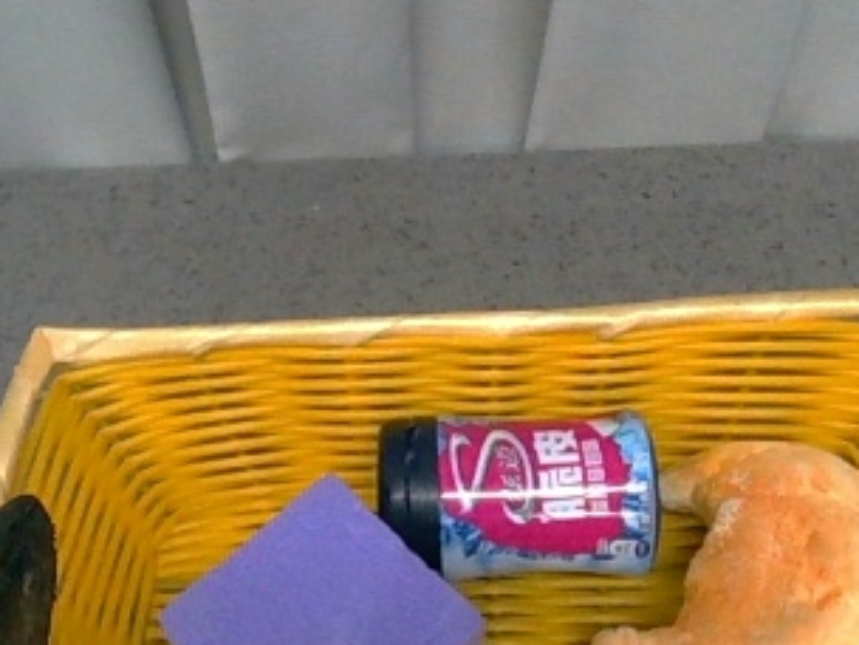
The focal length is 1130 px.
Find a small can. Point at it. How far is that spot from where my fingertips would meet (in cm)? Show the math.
Where the fingertips would meet: at (525, 542), depth: about 10.2 cm
Small can: at (490, 496), depth: about 30.7 cm
Ahead = object depth - fingertip depth = 30.7 - 10.2 = 20.5 cm
Right of the fingertips: about 1.1 cm
Down from the fingertips: about 2.5 cm
Straight-line distance = sqrt(ahead^2 + right^2 + down^2) = sqrt(20.5^2 + 1.1^2 + 2.5^2) = 20.7 cm
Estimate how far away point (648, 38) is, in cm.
40.9
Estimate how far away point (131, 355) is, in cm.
33.2
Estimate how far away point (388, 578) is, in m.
0.28
